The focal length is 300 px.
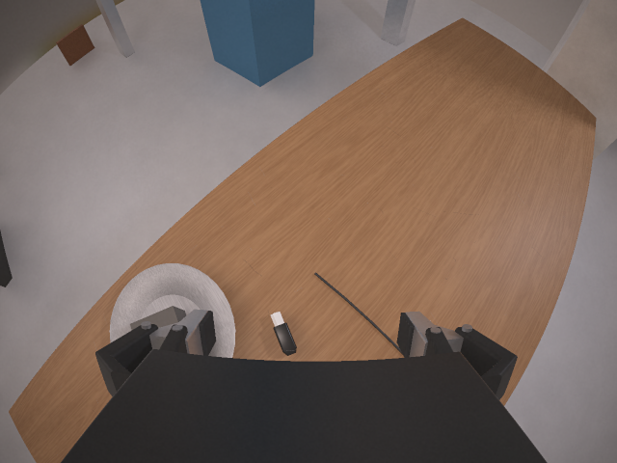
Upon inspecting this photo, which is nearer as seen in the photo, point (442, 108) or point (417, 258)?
point (417, 258)

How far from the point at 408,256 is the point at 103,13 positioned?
2843mm

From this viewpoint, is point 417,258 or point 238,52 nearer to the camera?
point 417,258

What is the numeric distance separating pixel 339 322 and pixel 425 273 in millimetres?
128

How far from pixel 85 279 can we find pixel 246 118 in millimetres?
1298

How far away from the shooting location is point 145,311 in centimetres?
33.4

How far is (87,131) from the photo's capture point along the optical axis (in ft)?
5.474

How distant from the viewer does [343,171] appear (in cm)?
42.0

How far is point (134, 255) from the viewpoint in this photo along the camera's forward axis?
4.362 feet

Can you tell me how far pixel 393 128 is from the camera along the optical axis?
1.496 ft

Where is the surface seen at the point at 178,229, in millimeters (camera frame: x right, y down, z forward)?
(-177, -3, 382)

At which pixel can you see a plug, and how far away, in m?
(283, 335), 0.320 m

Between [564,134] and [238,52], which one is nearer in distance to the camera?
[564,134]

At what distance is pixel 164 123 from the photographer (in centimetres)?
166.3

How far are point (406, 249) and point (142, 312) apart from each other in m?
0.352

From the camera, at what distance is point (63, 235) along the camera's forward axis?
1.359 metres

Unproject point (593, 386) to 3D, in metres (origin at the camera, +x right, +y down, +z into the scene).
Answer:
(1.712, 0.930, 1.033)

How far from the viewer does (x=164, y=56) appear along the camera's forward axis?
197.6cm
